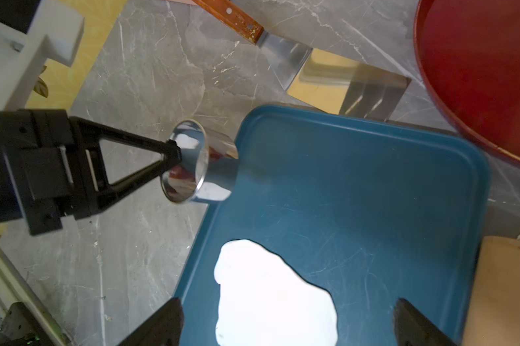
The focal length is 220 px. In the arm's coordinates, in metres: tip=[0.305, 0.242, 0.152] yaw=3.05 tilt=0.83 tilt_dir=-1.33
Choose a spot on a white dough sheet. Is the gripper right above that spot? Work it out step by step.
White dough sheet: pixel (275, 311)
Spot straight below the gripper: (331, 282)
Error right in the image ≈ -0.059 m
Error up in the image ≈ -0.028 m
Image right, in the arm's axes = (cos(yaw), sin(yaw)) = (cos(3.05), sin(3.05)) = (-0.996, 0.091)
Image up, in the arm's axes = (-sin(yaw), cos(yaw)) = (-0.091, -0.996)
Move = error right × image right + error up × image up = -0.059 × (-0.996, 0.091) + (-0.028) × (-0.091, -0.996) = (0.061, 0.023) m
Goal = tip + move = (0.305, 0.242) + (0.061, 0.023) = (0.366, 0.265) m
Length of the move = √(0.061² + 0.023²) = 0.065 m
Lined up (within 0.02 m)? 0.065 ≥ 0.02, so no
